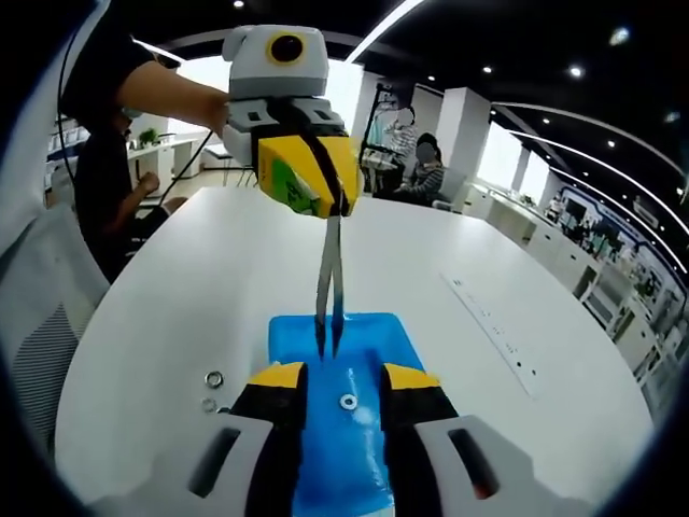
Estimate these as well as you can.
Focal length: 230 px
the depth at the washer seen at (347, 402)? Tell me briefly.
The washer seen at (347, 402) lies at roughly 17.8 cm from the camera.
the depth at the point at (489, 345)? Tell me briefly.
The point at (489, 345) lies at roughly 26.8 cm from the camera.
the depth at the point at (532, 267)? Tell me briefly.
The point at (532, 267) lies at roughly 58.4 cm from the camera.
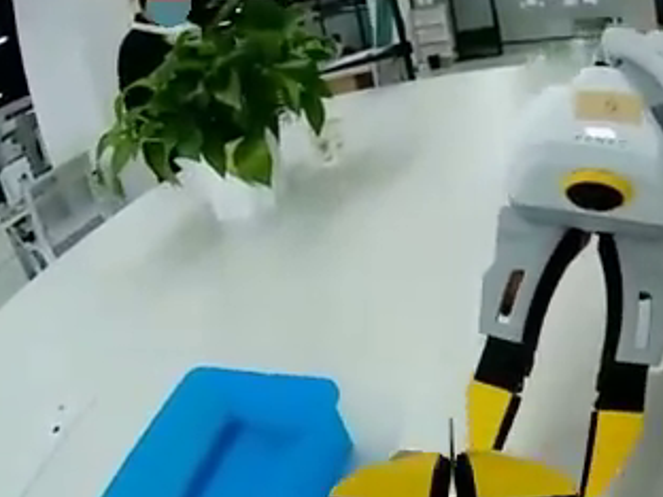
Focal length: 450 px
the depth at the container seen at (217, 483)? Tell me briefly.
The container seen at (217, 483) lies at roughly 26.8 cm from the camera.
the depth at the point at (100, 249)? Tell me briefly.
The point at (100, 249) lies at roughly 86.0 cm from the camera.
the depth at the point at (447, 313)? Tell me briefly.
The point at (447, 313) lies at roughly 35.7 cm from the camera.
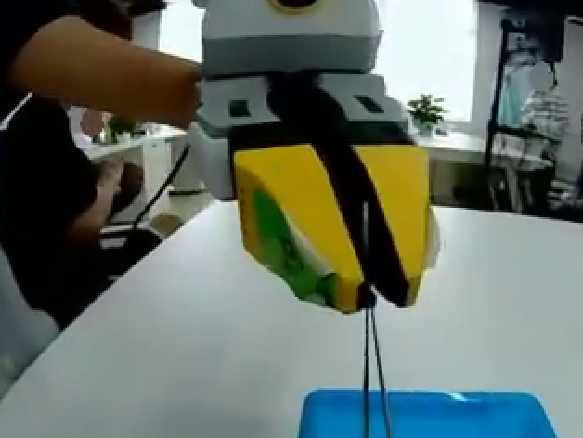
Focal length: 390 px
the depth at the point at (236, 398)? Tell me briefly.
The point at (236, 398) lies at roughly 24.9 cm from the camera.
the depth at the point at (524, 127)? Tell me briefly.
The point at (524, 127) lies at roughly 159.1 cm from the camera.
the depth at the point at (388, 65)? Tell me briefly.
The point at (388, 65) lies at roughly 409.4 cm from the camera.
